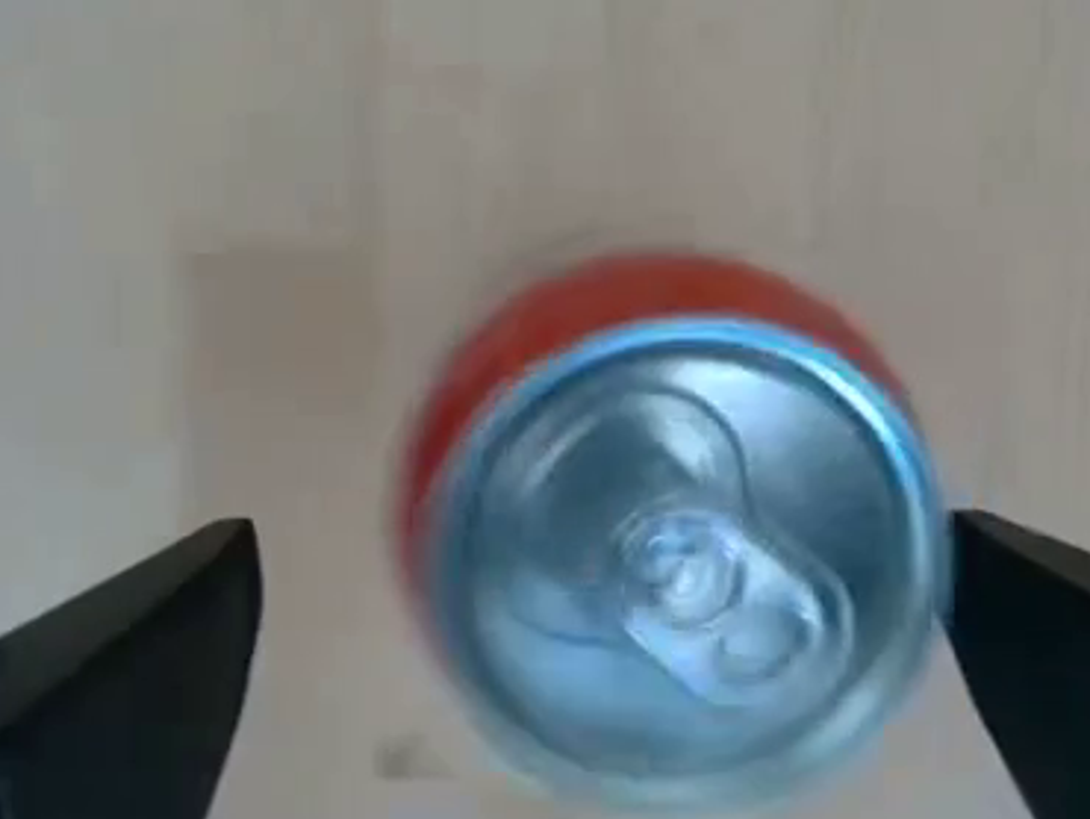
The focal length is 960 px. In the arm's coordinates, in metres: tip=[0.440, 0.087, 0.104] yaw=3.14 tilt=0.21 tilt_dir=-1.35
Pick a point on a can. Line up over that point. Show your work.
Can: pixel (673, 534)
Going straight down, the gripper lands at: (599, 570)
Error right in the picture ≈ 0.008 m
Error up in the picture ≈ 0.006 m
Picture right, in the arm's axes = (cos(yaw), sin(yaw)) = (cos(3.14), sin(3.14)) = (-1.000, 0.002)
Picture up, in the arm's axes = (-sin(yaw), cos(yaw)) = (-0.002, -1.000)
Move = error right × picture right + error up × picture up = 0.008 × (-1.000, 0.002) + 0.006 × (-0.002, -1.000) = (-0.008, -0.006) m
Goal = tip + move = (0.440, 0.087) + (-0.008, -0.006) = (0.432, 0.081) m
Distance to move = √((-0.008)² + (-0.006)²) = 0.010 m
Lined up to begin with (within 0.02 m)? 0.010 < 0.02, so yes
